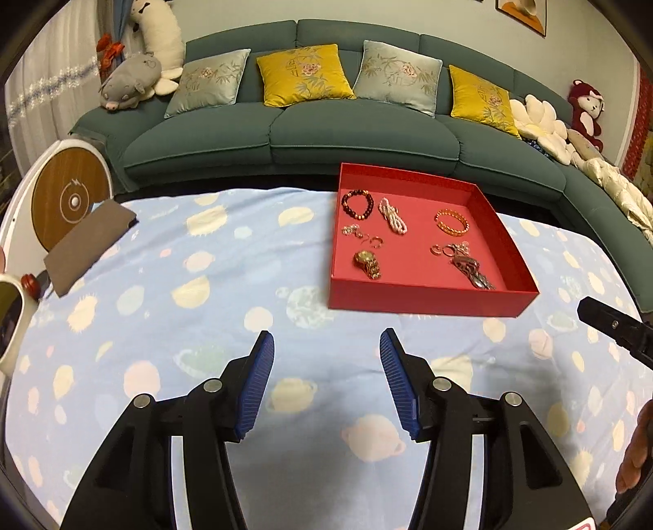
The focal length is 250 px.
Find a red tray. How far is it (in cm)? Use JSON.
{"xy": [404, 263], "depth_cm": 29.8}
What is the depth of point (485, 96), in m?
0.88
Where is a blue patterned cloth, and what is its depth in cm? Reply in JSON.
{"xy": [209, 271], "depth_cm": 27.3}
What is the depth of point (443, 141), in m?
0.77
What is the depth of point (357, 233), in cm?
32.6
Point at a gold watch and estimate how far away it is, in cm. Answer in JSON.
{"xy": [366, 260], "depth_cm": 27.7}
